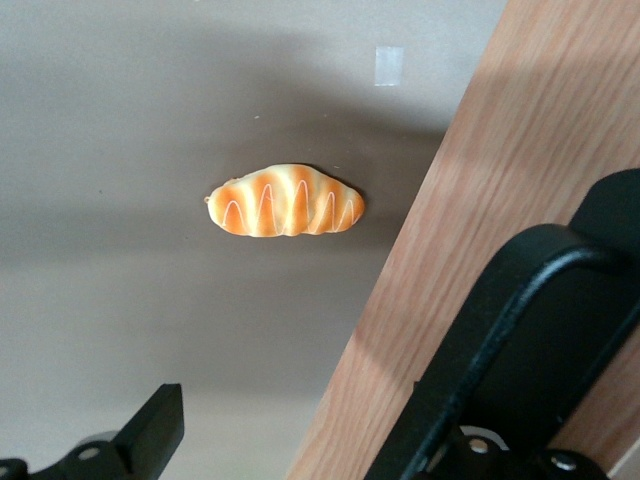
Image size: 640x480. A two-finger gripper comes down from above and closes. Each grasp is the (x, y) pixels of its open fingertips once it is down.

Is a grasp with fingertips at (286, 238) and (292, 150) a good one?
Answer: Yes

